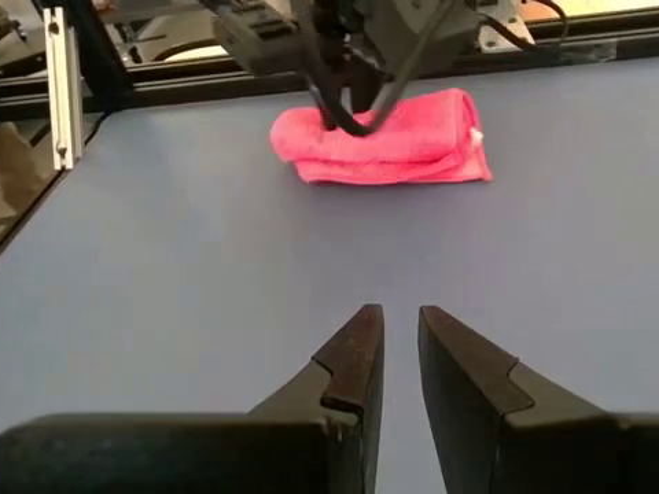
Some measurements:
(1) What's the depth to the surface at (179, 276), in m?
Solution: 0.303
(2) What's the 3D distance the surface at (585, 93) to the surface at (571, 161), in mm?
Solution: 104
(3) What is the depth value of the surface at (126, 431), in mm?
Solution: 35
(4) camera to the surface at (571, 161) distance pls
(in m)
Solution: 0.315
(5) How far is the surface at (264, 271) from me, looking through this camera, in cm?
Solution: 29.3
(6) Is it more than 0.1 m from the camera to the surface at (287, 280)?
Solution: yes
